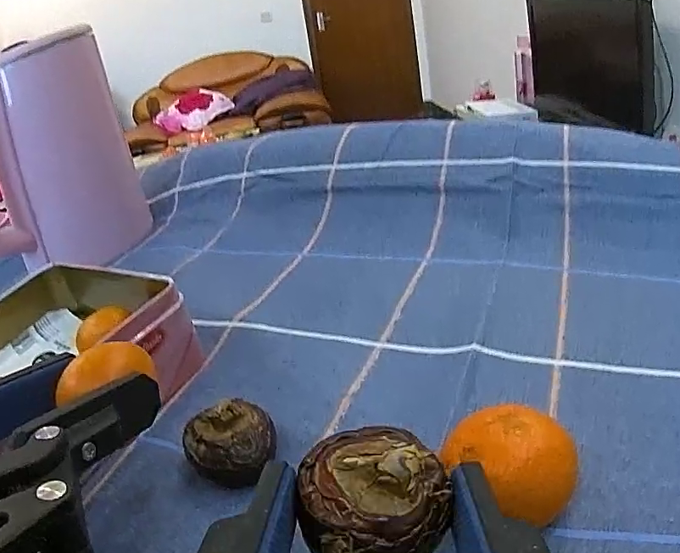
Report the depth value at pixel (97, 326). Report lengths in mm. Roughly 263 mm.
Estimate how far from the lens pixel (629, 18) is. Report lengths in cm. Roughly 121.9 cm.
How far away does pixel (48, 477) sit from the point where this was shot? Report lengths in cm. Roughly 9.9 cm.
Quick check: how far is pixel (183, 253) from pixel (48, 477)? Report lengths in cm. Roughly 32.0 cm.
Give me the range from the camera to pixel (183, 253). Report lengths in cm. Roughly 40.7 cm.
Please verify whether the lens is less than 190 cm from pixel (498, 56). No.
